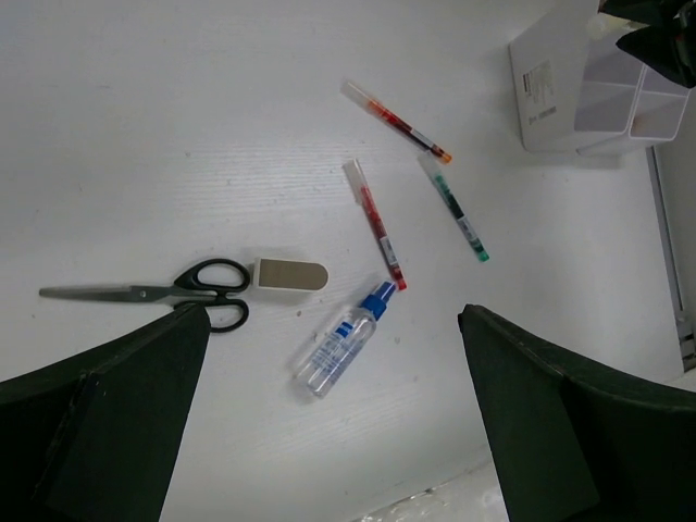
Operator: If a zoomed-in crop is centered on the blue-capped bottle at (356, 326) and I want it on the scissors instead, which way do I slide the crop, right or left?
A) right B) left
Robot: B) left
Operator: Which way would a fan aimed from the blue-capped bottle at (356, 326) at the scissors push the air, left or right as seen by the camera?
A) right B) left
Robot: B) left
